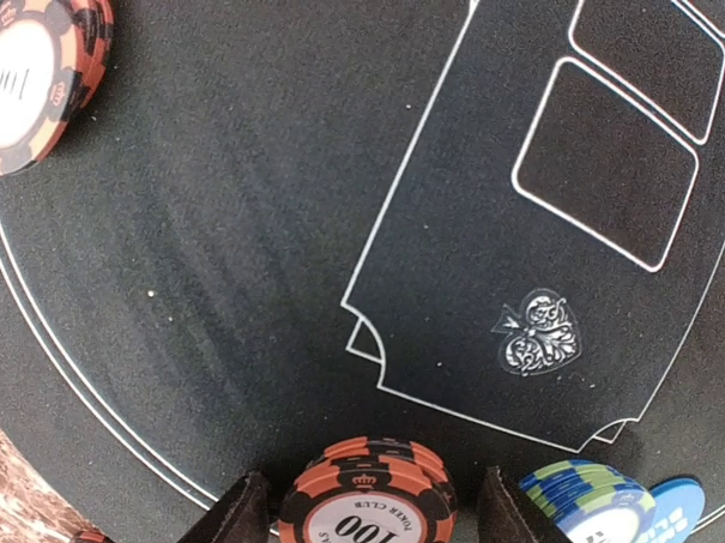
Q: Relative to the gripper, where exactly is the blue marker disc @ (677,510): left/right, above/below, ahead/behind?
Options: left by 10.4 centimeters, then down by 2.4 centimeters, then back by 0.5 centimeters | right by 10.4 centimeters, then up by 2.4 centimeters, then back by 0.5 centimeters | left by 10.4 centimeters, then up by 2.4 centimeters, then back by 0.5 centimeters | right by 10.4 centimeters, then down by 2.4 centimeters, then back by 0.5 centimeters
A: right by 10.4 centimeters, then down by 2.4 centimeters, then back by 0.5 centimeters
